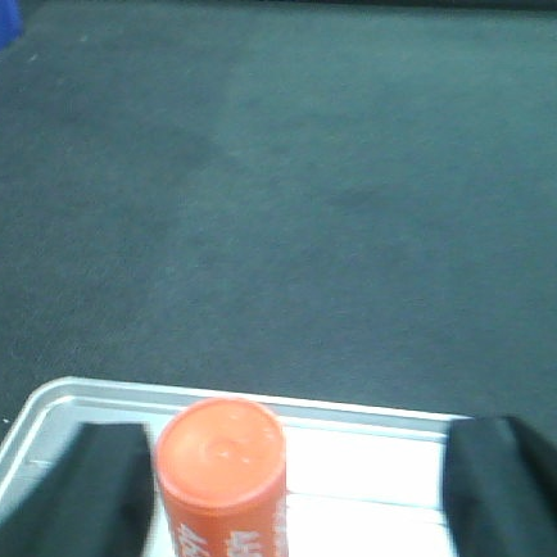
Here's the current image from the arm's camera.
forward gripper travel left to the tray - 143 mm
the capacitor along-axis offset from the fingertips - 59 mm
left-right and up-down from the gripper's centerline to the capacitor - 20 mm to the left, 65 mm down
